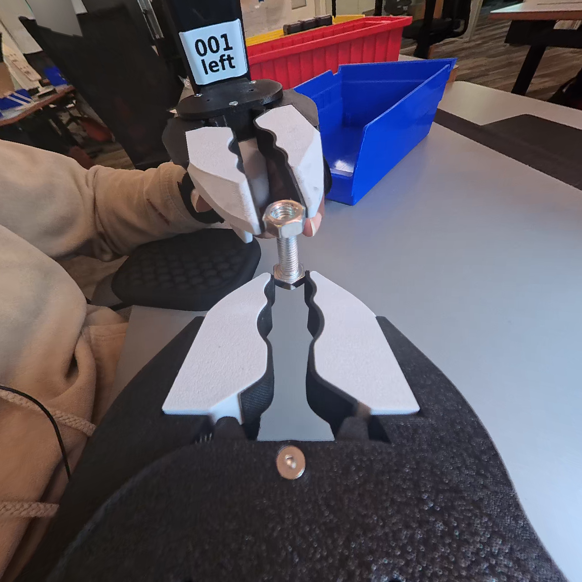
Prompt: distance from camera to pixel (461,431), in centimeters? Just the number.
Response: 5.8

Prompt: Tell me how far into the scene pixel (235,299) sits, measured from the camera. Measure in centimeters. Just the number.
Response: 10.5

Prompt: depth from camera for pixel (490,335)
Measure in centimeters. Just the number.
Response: 20.2

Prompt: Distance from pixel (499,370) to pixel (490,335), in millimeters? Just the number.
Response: 31

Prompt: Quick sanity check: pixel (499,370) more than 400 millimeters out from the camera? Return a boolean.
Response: False

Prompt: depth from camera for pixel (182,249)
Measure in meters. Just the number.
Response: 0.315

